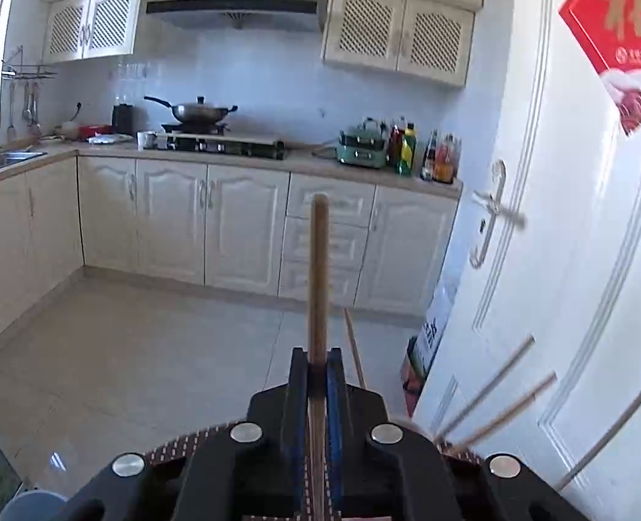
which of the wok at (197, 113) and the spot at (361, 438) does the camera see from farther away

wok at (197, 113)

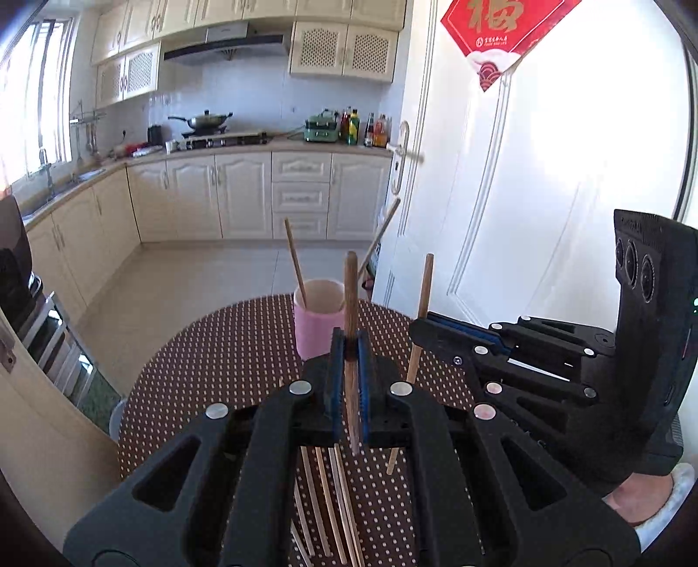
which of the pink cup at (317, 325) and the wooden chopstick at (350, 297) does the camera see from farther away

pink cup

